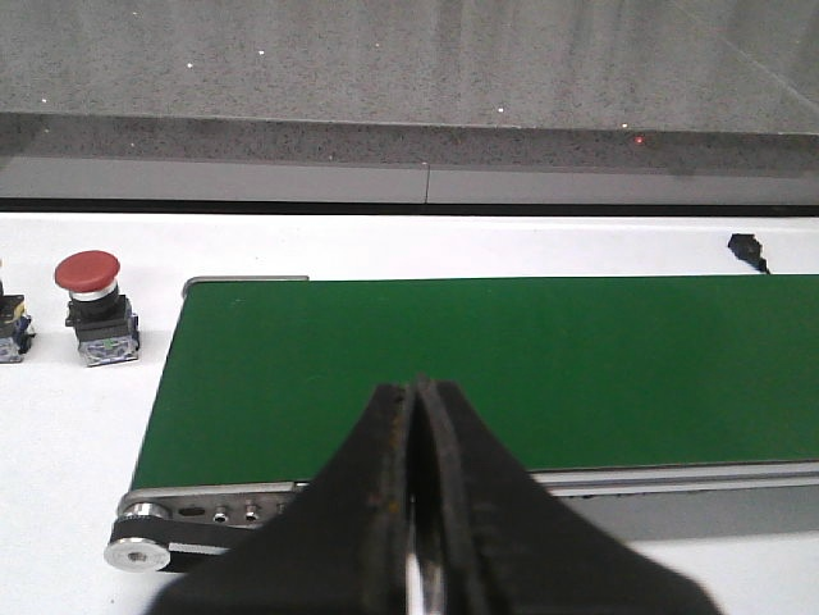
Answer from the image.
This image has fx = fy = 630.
Determine the axial distance between the fingertips and the red button at column 86, row 272. Measure in centimetres.
28.7 centimeters
Sideways distance, fingertips to the red button at column 86, row 272 (centimetres)?
Left 20.2 centimeters
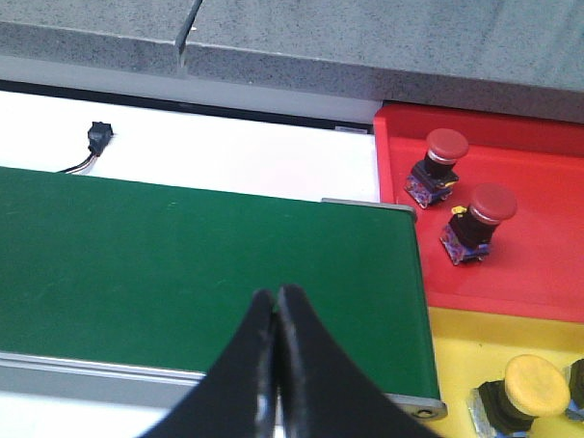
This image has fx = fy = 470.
Determine the axial distance between the fingertips and the red button at column 447, row 144. Measure in centimetres.
32.2 centimeters
Sideways distance, fingertips to the red button at column 447, row 144 (centimetres)?
Right 15.9 centimeters
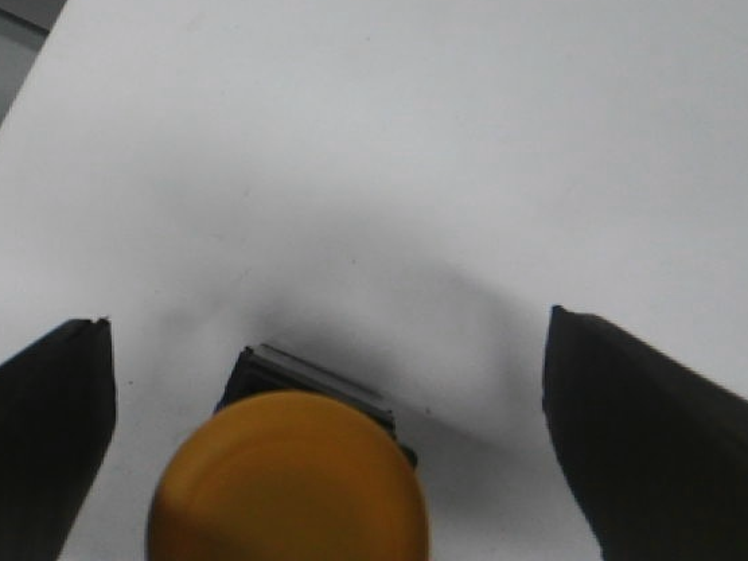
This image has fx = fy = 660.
Sideways distance, fingertips to the yellow button at column 289, row 476 (centimetres)?
Left 0.5 centimeters
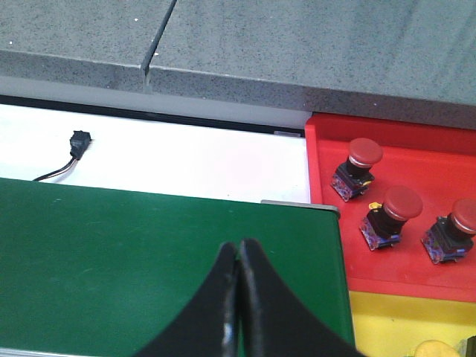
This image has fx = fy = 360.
Sideways distance, fingertips to the small black connector at column 79, row 140 (centimetres)?
Left 20.3 centimeters
